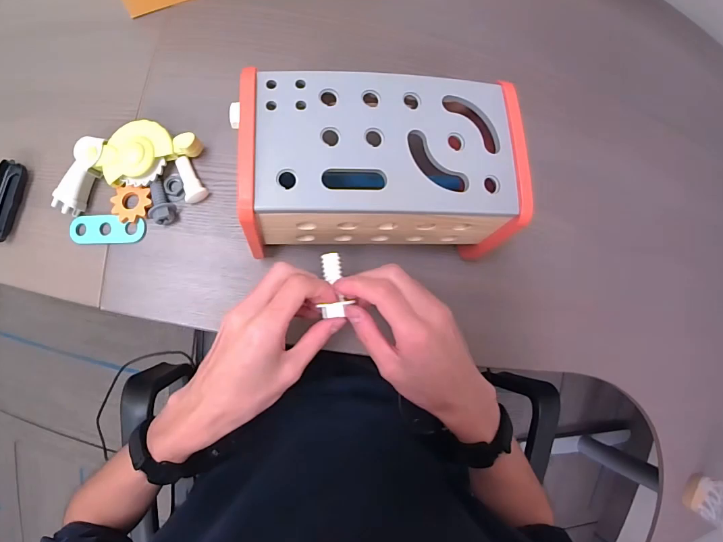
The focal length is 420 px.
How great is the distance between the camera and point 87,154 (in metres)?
0.393

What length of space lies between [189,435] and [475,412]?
0.779 feet

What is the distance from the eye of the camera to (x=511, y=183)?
1.132 feet

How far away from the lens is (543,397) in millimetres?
517

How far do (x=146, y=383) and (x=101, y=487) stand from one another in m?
0.182

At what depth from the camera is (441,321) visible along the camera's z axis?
0.323m

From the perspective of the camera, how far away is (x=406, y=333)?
30.6cm

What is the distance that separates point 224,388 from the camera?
292 millimetres

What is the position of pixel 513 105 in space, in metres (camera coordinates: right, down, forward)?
(0.146, -0.146, 0.342)

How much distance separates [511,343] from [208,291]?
390 mm

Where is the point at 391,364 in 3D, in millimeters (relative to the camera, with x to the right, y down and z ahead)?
(26, 75, 329)

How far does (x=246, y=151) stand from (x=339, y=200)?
3.23 inches

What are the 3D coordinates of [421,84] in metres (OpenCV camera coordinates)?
(0.059, -0.160, 0.335)

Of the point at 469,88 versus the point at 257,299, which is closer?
the point at 257,299

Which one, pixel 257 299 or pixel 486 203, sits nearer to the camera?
pixel 257 299

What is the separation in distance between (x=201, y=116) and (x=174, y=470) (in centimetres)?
40.4

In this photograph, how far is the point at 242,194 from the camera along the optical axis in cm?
30.3

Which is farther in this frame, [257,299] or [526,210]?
[526,210]

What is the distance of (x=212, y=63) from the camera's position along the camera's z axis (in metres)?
0.465

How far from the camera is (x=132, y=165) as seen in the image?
406mm

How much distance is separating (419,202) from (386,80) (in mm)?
108
